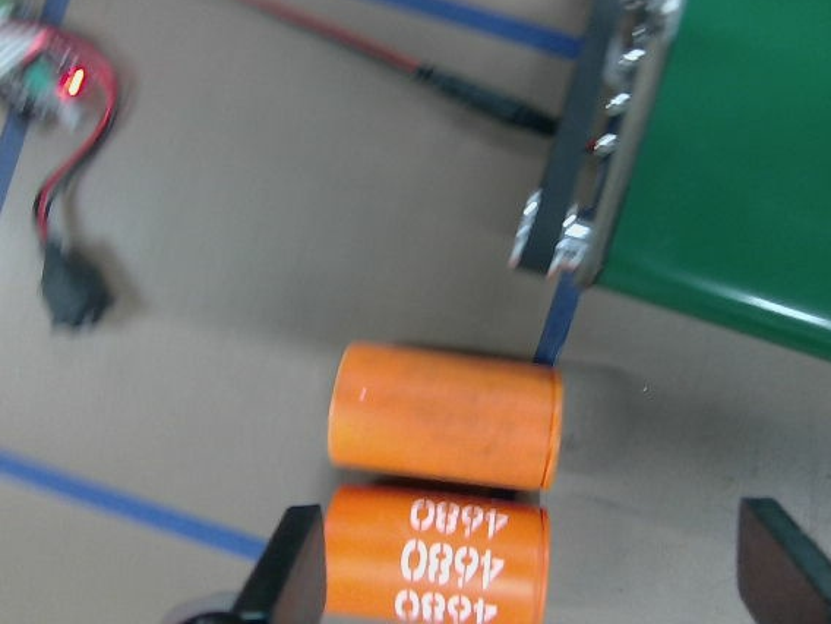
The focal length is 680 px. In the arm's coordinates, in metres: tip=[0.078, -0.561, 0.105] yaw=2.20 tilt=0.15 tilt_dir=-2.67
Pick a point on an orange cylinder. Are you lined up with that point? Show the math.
Orange cylinder: pixel (476, 419)
Where the gripper would land: (503, 442)
Error right in the image ≈ -0.010 m
Error up in the image ≈ 0.008 m
Image right, in the arm's axes = (cos(yaw), sin(yaw)) = (cos(2.20), sin(2.20)) = (-0.589, 0.808)
Image up, in the arm's axes = (-sin(yaw), cos(yaw)) = (-0.808, -0.589)
Move = error right × image right + error up × image up = -0.010 × (-0.589, 0.808) + 0.008 × (-0.808, -0.589) = (-0.001, -0.013) m
Goal = tip + move = (0.078, -0.561) + (-0.001, -0.013) = (0.077, -0.574) m
Length of the move = √((-0.001)² + (-0.013)²) = 0.013 m
Lined up (within 0.02 m)? 0.013 < 0.02, so yes
